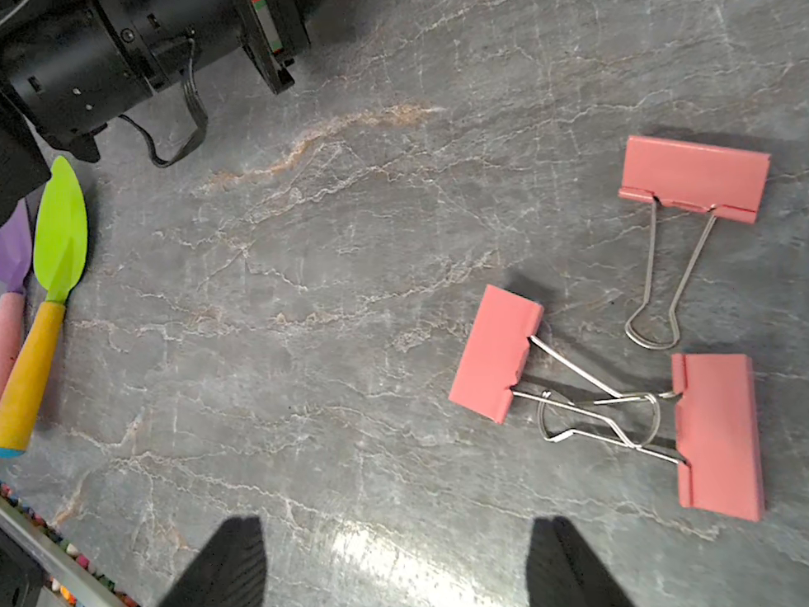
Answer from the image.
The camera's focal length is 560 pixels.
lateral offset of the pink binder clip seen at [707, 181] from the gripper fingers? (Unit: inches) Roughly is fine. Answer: right by 5 inches
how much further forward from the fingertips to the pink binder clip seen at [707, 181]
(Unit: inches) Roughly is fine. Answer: about 6 inches
